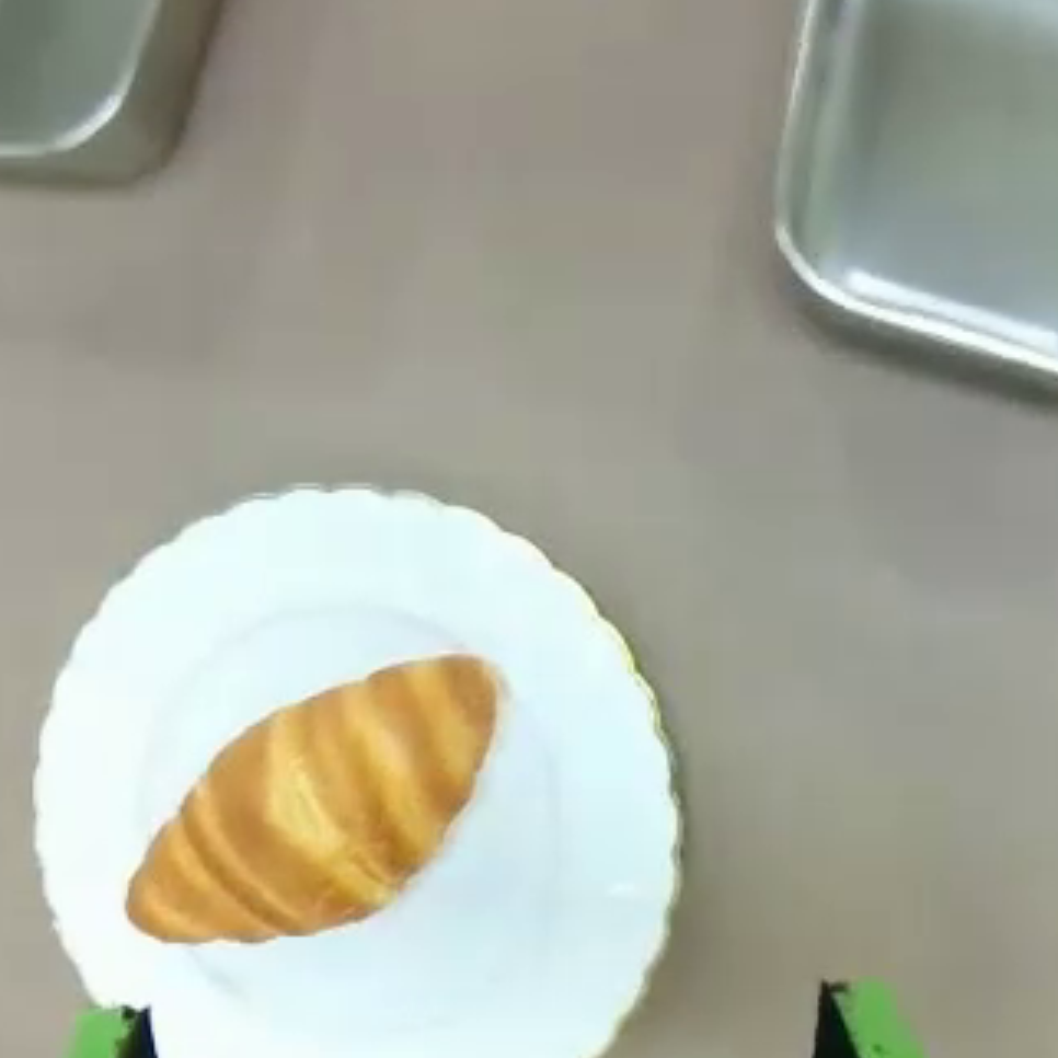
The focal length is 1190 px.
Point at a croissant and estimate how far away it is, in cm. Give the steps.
Position in the image: (326, 803)
Endpoints: (279, 711), (356, 917)
Span in pixels = sqrt((356 - 279)^2 + (917 - 711)^2) = 220 px
Actual span: about 6.7 cm
Distance = focal length * actual span / span in pixels = 1190 * 6.7 / 220 = 36.2 cm
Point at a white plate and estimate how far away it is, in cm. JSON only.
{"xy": [418, 1026], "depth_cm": 38.5}
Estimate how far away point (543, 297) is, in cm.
37.1
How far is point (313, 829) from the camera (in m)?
0.347
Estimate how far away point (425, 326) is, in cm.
38.0
